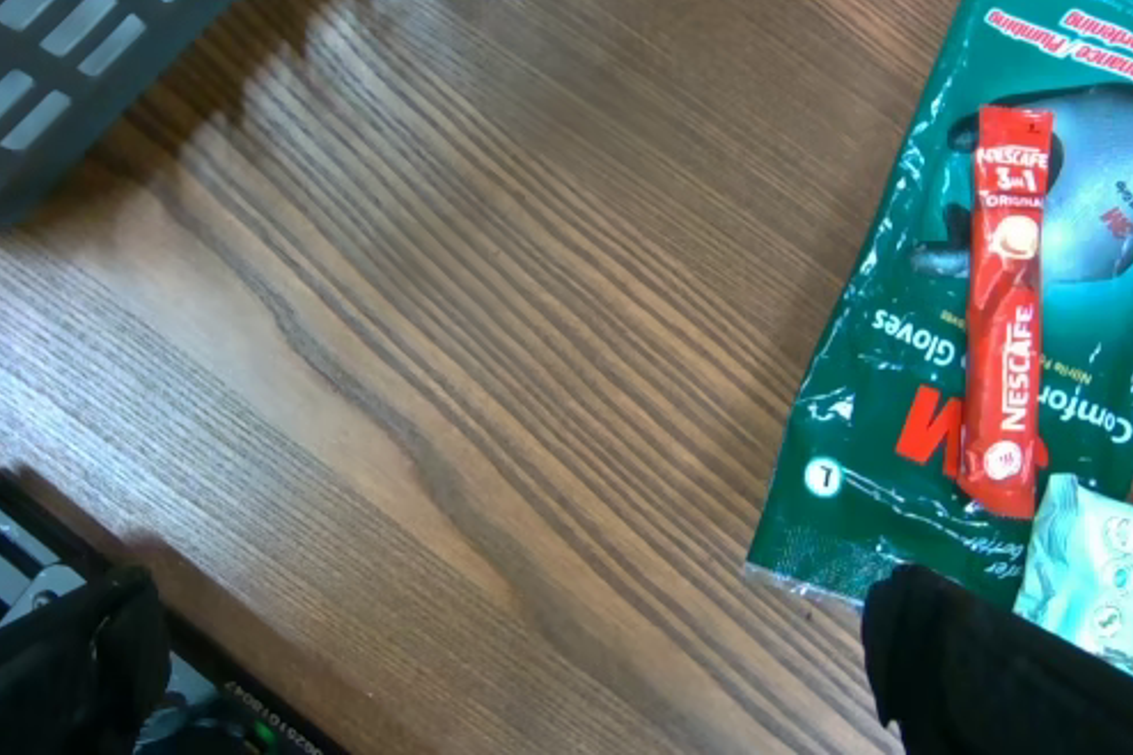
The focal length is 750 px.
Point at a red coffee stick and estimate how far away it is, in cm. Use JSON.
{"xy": [1012, 159], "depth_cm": 28.1}
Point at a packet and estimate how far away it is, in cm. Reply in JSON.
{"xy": [1104, 33], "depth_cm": 28.6}
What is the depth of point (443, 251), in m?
0.300
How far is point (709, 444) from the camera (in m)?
0.298
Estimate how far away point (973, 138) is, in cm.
28.5
